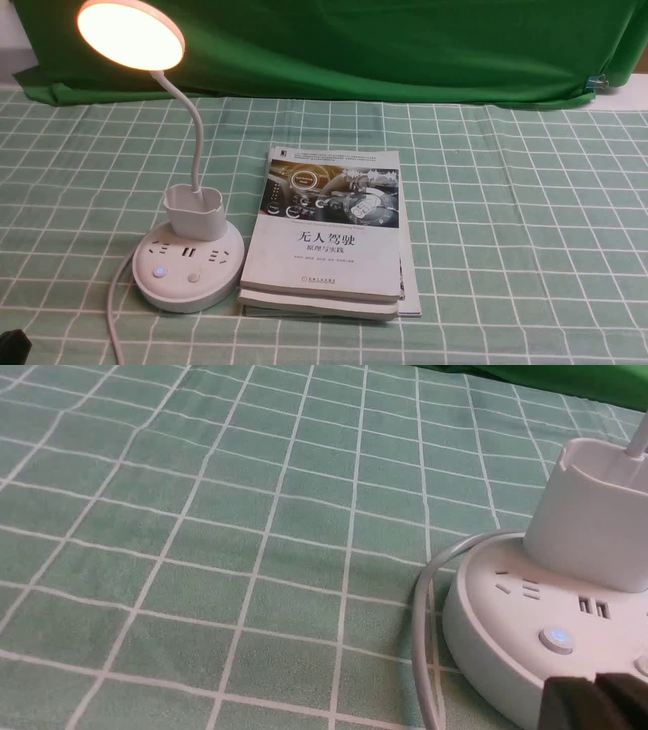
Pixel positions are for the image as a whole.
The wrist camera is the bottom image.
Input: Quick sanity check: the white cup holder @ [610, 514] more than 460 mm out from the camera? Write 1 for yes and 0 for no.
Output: 0
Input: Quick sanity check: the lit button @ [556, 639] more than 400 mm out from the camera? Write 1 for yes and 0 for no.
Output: 0
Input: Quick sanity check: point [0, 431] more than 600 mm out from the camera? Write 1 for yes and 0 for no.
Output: 0
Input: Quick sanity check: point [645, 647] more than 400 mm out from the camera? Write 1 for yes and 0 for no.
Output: 0
